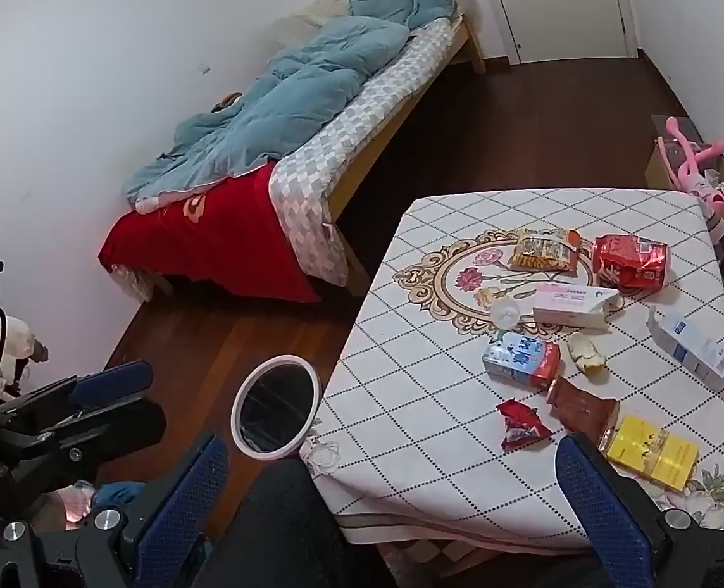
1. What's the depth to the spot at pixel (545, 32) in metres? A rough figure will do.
1.9
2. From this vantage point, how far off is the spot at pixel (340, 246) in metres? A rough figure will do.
1.1
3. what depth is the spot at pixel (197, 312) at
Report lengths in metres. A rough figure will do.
1.7
